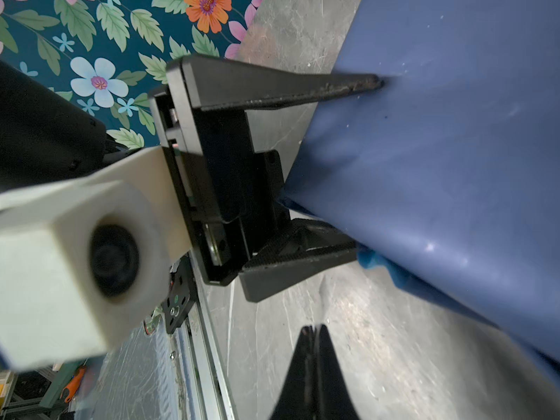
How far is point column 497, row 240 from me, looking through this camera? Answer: 53 millimeters
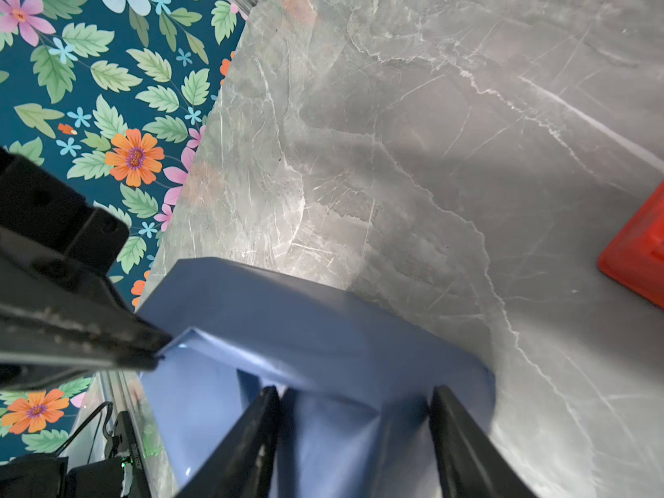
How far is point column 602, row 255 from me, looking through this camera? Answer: 135 millimeters
